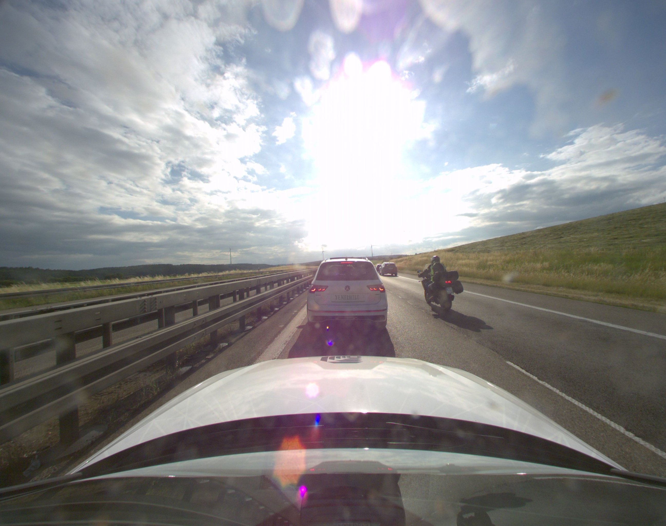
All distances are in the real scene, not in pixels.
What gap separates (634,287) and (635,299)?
80.3 inches

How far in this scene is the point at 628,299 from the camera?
32.3ft

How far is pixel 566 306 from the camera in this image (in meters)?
8.38

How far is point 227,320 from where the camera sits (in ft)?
15.1

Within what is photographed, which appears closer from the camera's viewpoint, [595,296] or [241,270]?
[595,296]

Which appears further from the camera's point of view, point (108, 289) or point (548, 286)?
point (108, 289)

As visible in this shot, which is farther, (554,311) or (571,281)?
(571,281)

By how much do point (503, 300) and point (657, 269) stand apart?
14.9 m

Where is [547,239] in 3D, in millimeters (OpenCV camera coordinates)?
(38991, -4068, 46292)

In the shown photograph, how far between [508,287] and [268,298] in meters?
14.0

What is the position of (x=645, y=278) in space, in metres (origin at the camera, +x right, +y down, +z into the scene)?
(15.09, 0.84, 12.23)

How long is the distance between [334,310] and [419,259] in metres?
60.9

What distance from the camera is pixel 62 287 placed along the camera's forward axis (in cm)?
1461

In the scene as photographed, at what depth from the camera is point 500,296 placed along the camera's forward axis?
1098 centimetres

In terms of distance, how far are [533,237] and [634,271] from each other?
4782cm

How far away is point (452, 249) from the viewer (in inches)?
3010

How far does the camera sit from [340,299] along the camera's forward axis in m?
5.33

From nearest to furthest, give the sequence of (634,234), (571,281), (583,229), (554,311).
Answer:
(554,311)
(571,281)
(634,234)
(583,229)

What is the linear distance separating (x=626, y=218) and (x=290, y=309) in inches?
2723

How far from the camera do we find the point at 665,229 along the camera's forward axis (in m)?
28.7

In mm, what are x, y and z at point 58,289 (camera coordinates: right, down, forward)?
(-16018, 1607, 14314)

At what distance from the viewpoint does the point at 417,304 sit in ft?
29.0

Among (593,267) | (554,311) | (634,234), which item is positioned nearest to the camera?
(554,311)
